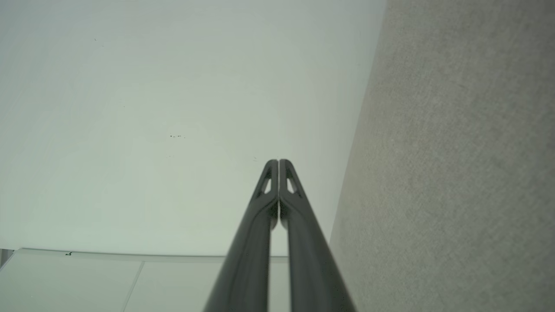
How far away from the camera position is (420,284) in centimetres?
20.2

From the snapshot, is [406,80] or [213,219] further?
[213,219]

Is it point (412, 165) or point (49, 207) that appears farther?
point (49, 207)

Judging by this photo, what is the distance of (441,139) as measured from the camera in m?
0.176

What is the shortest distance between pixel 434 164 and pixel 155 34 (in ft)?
2.041

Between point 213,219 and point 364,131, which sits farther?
point 213,219

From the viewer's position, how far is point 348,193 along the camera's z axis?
1.403ft

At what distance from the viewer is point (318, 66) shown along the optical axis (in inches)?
20.96

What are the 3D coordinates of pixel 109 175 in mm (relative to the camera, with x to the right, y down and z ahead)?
(-620, 82, 759)

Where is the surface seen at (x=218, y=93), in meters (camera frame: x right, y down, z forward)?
(-0.163, -0.167, 0.586)

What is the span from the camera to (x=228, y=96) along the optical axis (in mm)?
590

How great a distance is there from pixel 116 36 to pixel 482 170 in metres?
0.723

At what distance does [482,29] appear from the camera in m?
0.137

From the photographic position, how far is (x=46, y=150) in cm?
70.6

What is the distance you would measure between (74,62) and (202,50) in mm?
357

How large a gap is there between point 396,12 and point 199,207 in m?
0.836

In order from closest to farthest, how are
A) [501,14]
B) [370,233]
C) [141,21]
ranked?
1. [501,14]
2. [370,233]
3. [141,21]

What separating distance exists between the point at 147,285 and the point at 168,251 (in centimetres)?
18.5

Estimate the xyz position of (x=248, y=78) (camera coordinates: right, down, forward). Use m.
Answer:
(-0.076, -0.198, 0.558)

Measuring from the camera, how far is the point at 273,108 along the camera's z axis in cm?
60.3

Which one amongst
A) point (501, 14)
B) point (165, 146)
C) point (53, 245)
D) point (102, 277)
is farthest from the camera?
point (53, 245)

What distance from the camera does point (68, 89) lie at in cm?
58.0

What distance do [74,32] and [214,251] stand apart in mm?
885
